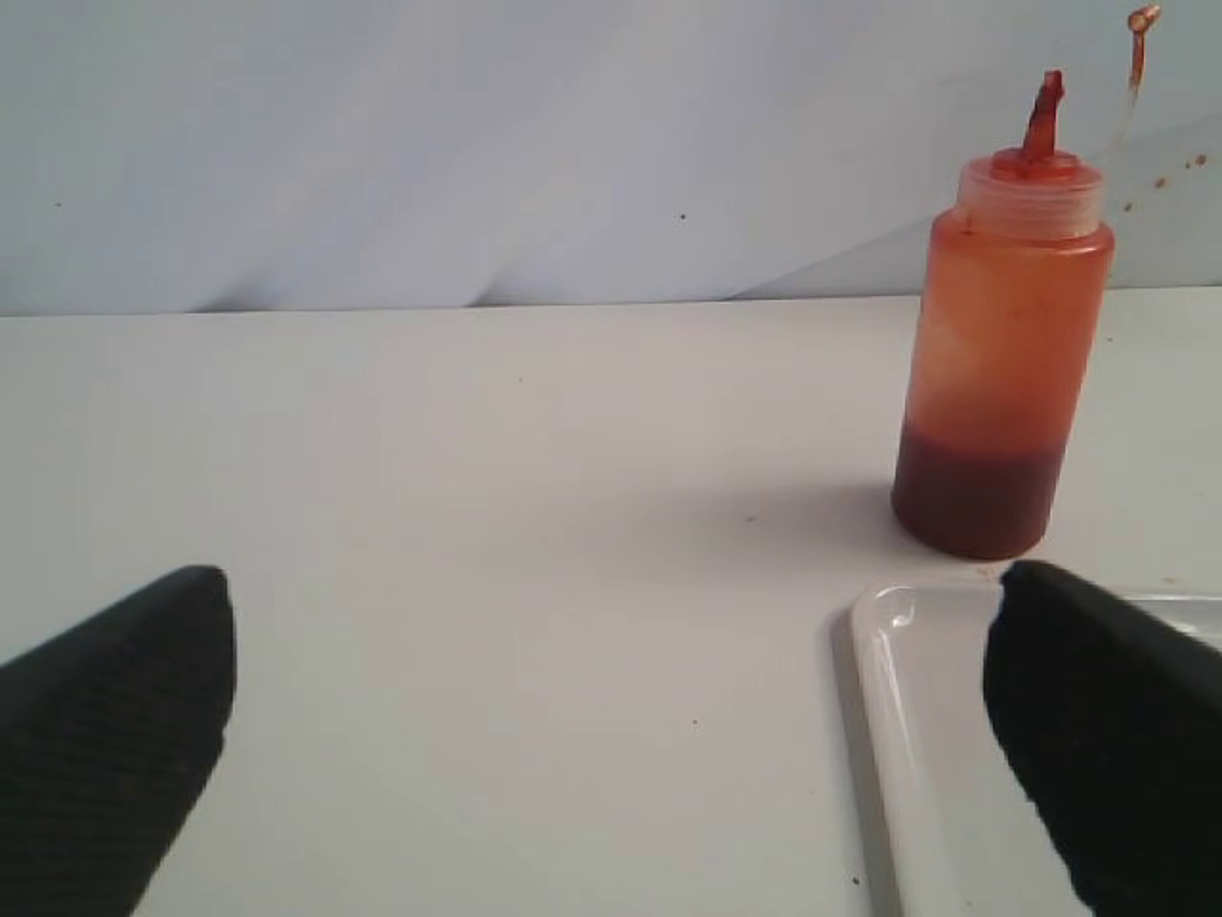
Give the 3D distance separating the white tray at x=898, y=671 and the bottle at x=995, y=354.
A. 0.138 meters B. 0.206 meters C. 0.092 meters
A
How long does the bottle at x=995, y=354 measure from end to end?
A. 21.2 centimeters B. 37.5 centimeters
A
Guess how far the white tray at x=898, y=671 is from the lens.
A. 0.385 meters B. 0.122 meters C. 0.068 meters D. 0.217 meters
A
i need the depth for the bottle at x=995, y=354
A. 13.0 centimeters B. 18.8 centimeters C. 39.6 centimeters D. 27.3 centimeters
C
